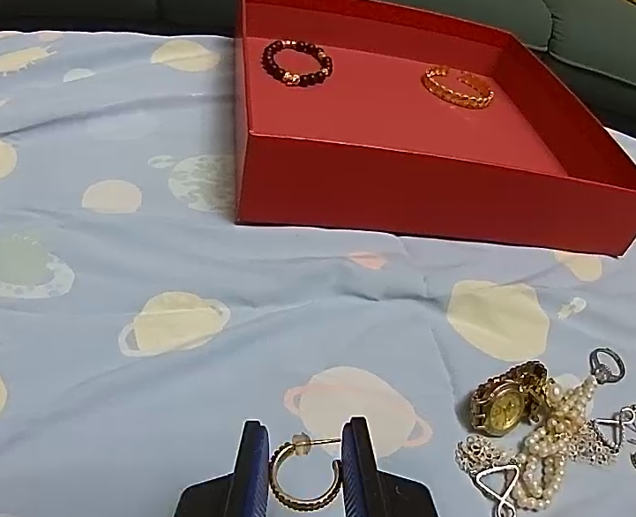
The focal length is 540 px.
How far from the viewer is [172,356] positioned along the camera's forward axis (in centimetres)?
19.6

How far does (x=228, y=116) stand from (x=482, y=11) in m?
0.732

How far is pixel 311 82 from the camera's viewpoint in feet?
1.229

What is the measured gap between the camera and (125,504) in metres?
0.151

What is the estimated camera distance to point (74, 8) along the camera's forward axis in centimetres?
80.7

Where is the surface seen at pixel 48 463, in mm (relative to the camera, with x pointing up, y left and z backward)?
(-65, 88, -154)

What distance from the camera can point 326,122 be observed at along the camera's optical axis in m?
0.342

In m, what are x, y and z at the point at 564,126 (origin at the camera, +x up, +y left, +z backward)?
(0.100, -0.181, -0.369)

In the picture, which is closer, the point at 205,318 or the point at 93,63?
the point at 205,318

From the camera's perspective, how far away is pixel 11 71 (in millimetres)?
326

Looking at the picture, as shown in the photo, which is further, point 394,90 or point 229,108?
point 394,90

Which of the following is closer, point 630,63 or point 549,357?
point 549,357

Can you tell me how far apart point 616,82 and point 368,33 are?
2.448ft

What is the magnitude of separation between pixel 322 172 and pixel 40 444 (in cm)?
15.9

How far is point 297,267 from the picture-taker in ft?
0.792

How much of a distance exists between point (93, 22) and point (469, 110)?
741 mm

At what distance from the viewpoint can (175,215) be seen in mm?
253

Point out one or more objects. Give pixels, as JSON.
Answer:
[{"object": "gold hoop earring", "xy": [304, 477]}]
